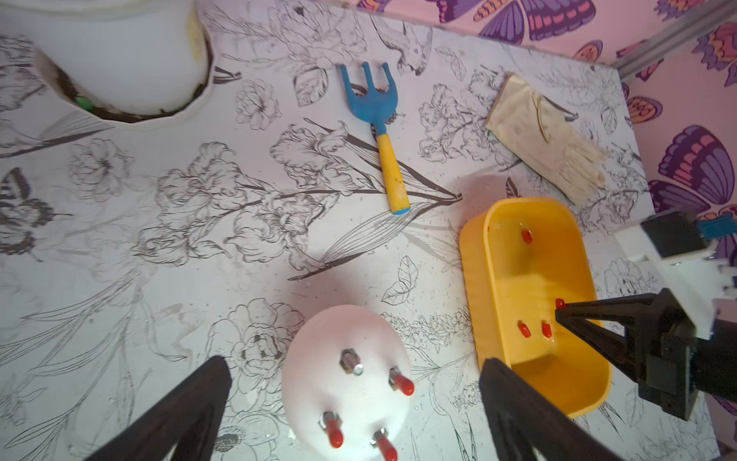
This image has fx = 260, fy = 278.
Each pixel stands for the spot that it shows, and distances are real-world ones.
distance from point [575, 173] to point [503, 265] is roughly 9.4in
The segment joining point [283, 266] and point [441, 232] has a length of 8.6in.
The distance from the camera to point [575, 173] is 18.1in.
The vector from point [243, 27] to point [211, 79] has a length of 3.8in.
Between point [503, 265] and point [211, 79], the one that lies farther from the camera is point [503, 265].
From the camera's viewpoint, the closer of point [443, 20] and point [243, 27] is point [243, 27].
